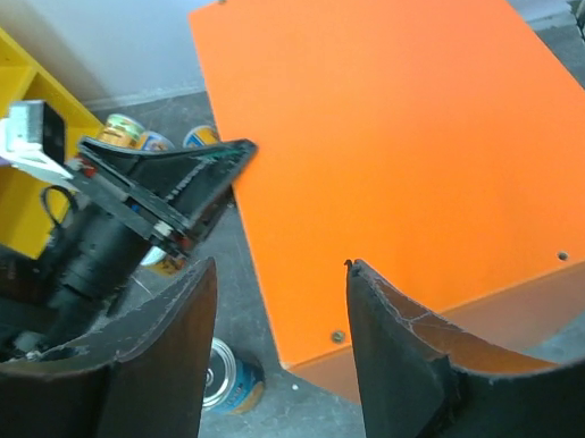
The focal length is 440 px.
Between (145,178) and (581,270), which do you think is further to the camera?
(145,178)

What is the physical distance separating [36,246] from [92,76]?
343 millimetres

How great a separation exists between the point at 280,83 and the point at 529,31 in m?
0.19

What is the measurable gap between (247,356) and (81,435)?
591 millimetres

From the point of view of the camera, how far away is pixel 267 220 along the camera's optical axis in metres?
0.31

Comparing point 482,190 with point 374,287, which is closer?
point 374,287

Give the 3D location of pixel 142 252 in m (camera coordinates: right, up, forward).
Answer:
(-0.107, -0.024, 0.313)

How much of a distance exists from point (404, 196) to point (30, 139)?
252 millimetres

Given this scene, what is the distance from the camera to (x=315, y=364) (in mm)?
267

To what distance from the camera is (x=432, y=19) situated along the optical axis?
1.132ft

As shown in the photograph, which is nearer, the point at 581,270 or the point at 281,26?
the point at 581,270

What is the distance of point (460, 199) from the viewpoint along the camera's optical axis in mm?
278

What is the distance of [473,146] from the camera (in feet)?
0.95

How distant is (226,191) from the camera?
321mm

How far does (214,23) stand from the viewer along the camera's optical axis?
0.41 metres

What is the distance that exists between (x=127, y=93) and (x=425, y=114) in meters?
0.75

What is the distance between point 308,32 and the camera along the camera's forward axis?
376 millimetres

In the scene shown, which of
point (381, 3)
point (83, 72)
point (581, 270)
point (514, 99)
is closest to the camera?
point (581, 270)

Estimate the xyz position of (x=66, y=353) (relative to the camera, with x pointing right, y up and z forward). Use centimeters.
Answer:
(-4.0, -2.4, 7.6)

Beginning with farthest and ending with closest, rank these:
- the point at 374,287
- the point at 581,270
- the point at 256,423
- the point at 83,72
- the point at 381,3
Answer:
the point at 83,72, the point at 256,423, the point at 381,3, the point at 581,270, the point at 374,287

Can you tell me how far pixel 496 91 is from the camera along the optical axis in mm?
302

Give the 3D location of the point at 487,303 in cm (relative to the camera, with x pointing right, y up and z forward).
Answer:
(11.6, -5.0, 26.4)

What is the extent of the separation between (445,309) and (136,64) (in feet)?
2.52
